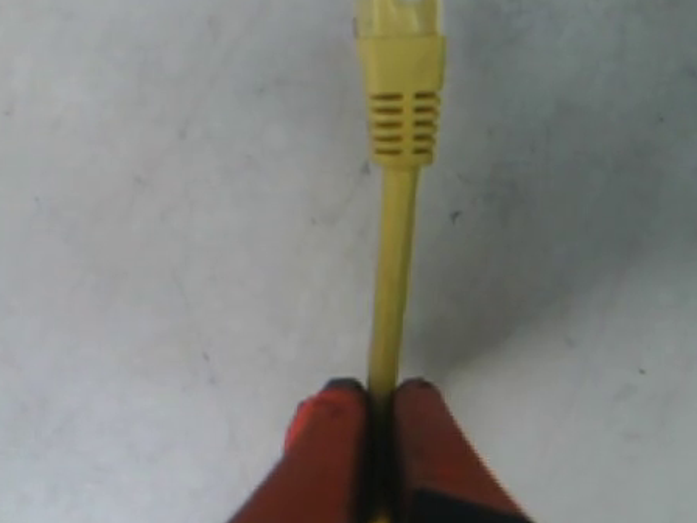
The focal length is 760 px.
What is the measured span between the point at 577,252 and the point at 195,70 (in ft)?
0.25

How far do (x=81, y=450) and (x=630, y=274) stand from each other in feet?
0.35

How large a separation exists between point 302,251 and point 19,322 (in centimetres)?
5.1

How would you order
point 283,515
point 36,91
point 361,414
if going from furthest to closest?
point 36,91 → point 361,414 → point 283,515

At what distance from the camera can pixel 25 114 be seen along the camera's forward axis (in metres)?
0.13

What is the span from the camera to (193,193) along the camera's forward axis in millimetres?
136

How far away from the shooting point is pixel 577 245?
140 mm

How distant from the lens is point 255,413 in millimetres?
143

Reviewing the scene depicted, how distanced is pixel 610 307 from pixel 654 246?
1.4 centimetres

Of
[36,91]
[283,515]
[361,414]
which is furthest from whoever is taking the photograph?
[36,91]

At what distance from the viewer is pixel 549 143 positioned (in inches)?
5.38

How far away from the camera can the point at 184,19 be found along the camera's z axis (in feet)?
0.43

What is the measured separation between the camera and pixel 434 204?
0.452ft

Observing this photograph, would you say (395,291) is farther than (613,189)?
No

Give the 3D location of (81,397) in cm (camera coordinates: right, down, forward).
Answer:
(-4.8, 2.4, 14.1)

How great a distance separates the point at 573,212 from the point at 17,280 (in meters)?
0.10

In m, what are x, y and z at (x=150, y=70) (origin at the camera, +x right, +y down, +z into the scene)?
(-0.034, -0.033, 0.133)

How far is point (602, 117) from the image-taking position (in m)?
0.14

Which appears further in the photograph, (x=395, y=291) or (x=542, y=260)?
(x=542, y=260)

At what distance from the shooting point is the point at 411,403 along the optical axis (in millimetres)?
105

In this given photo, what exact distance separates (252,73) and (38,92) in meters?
0.04

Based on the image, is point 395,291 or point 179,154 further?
point 179,154

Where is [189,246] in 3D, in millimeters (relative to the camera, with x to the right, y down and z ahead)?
(-28, -3, 138)
